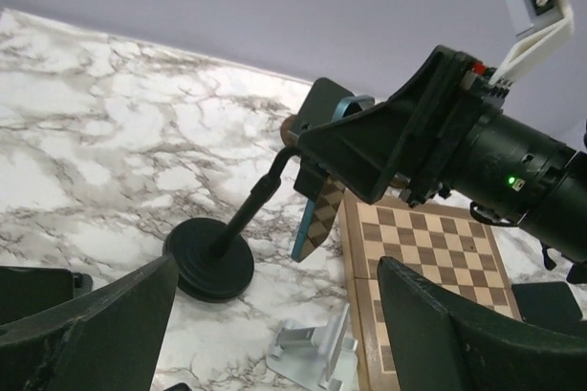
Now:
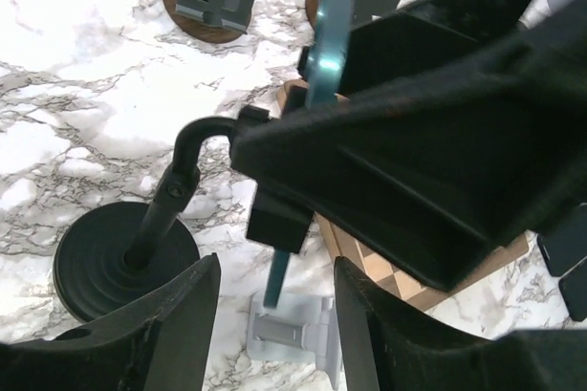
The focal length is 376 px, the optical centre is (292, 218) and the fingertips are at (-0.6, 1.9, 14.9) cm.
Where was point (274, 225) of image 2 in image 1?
[308, 180]
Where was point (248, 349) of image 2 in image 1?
[267, 359]
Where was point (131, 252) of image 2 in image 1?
[214, 245]
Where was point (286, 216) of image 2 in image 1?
[313, 174]
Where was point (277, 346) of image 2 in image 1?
[292, 363]
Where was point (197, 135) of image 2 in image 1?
[285, 153]
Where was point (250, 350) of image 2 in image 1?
[269, 359]
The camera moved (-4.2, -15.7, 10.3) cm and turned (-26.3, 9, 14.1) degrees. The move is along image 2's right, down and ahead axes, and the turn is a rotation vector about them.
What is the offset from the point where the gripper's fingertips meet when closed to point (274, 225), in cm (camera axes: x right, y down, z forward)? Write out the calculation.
In image 1: (308, 180)
Lens distortion: small
Without the rotation = (308, 180) rotated by (26.3, -9, -14.1) degrees = (210, -13)
Shift in y = -13 - 225 = -238 px
Pixels from centre = -13 - 218 = -231 px
Depth = (focal length · move down - pixels from centre · move ahead) / shift = (376 · (-15.7) - (-231) · 10.3) / (-238) = (-5903.2 - (-2379.3)) / (-238) = -3523.9 / (-238) = 14.8 cm
Right of the camera = (x - centre x) · depth / focal length = (274 - 292) · 14.8 / 376 = -0.7 cm
Down from the camera = (y - centre y) · depth / focal length = (225 - 218) · 14.8 / 376 = 0.3 cm
From the fingertips = (right, down, depth) - fingertips = (-0.7, 0.3, 14.8) - (-0.6, 1.9, 14.9) = (-0.1, -1.6, -0.1) cm
Would closing now pinch that exact spot? maybe
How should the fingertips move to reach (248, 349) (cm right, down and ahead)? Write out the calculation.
In image 1: (267, 359)
Lens distortion: small
Without the rotation = (267, 359) rotated by (26.3, -9, -14.1) degrees = (223, 191)
Shift in y = 191 - 349 = -158 px
Pixels from centre = 191 - 218 = -27 px
Depth = (focal length · move down - pixels from centre · move ahead) / shift = (376 · (-15.7) - (-27) · 10.3) / (-158) = (-5903.2 - (-278.1)) / (-158) = -5625.1 / (-158) = 35.6 cm
Right of the camera = (x - centre x) · depth / focal length = (248 - 292) · 35.6 / 376 = -4.2 cm
Down from the camera = (y - centre y) · depth / focal length = (349 - 218) · 35.6 / 376 = 12.4 cm
From the fingertips = (right, down, depth) - fingertips = (-4.2, 12.4, 35.6) - (-0.6, 1.9, 14.9) = (-3.6, 10.5, 20.7) cm
Would closing now pinch that exact spot? no
